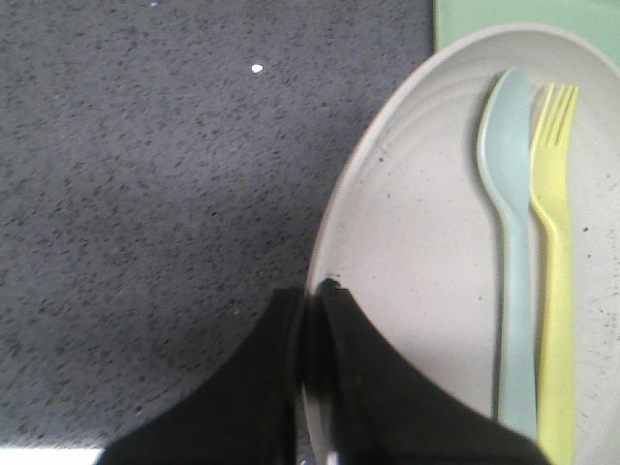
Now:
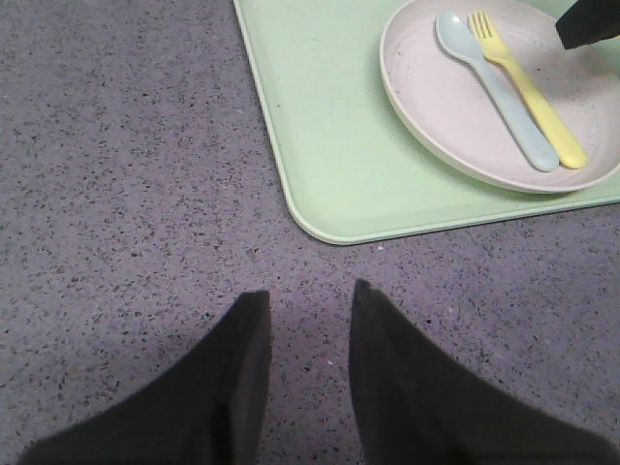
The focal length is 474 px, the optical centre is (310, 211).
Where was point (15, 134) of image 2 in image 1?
[196, 126]
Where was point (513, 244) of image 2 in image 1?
out of view
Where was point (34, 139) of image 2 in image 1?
[213, 136]
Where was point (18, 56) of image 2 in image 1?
[207, 32]
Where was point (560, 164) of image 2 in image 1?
out of view
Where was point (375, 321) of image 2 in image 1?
on the gripper
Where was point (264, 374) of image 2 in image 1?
on the gripper
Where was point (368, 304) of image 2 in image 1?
on the gripper
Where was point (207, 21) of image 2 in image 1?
[395, 28]
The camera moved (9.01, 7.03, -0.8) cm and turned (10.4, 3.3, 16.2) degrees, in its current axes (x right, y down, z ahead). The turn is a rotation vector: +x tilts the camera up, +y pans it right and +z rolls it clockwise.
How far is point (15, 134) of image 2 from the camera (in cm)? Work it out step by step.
Match in image 1: (196, 126)
Lens distortion: small
With the camera's turn undone = (196, 126) rotated by (-10.4, -3.3, -16.2) degrees = (161, 250)
Parallax in x = 161 - 15 = 146 px
Pixels from centre = 161 - 310 = -149 px
Depth = (focal length × move right - pixels from centre × move ahead) / parallax = (474 × 9.01 - (-149) × (-0.8)) / 146 = (4270.74 - 119.2) / 146 = 4151.54 / 146 = 28.4 cm
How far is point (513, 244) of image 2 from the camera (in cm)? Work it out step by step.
Match in image 1: out of view, so can't triangulate
Estimated depth ≈ 31.3 cm
